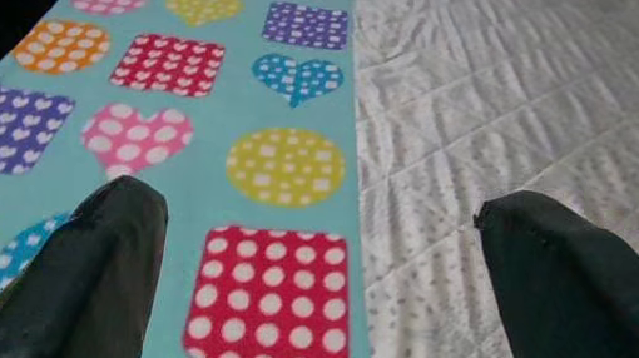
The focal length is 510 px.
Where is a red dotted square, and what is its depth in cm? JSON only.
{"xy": [271, 302], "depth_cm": 43.9}
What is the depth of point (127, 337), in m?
0.079
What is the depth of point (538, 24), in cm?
91.2
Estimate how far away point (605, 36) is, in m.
0.901
